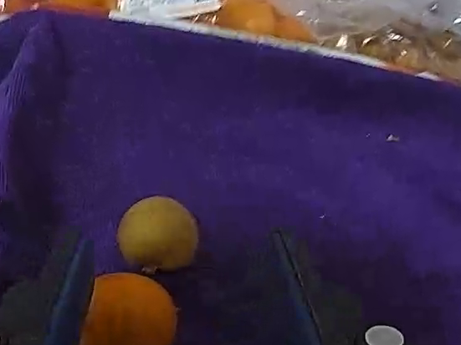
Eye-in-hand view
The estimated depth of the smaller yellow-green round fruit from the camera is 17 cm.
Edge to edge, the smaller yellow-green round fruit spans 3 cm.
